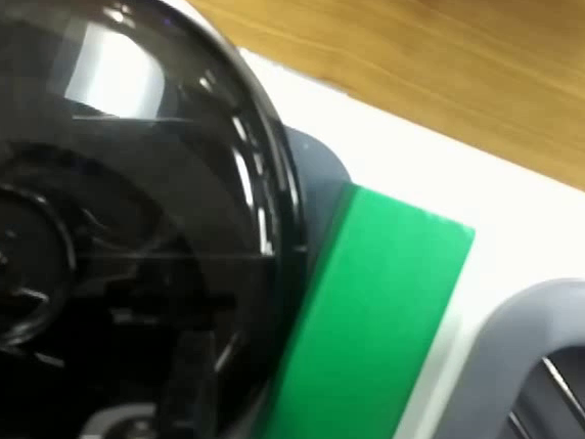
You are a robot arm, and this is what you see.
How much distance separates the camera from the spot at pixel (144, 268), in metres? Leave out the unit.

0.160

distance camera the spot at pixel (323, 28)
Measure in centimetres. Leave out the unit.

67.6

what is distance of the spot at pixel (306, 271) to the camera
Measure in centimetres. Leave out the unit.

16.9

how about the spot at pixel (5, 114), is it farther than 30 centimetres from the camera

no

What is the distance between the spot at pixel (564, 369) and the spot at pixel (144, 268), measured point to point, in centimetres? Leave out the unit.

14.1

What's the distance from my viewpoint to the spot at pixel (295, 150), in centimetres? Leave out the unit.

16.9

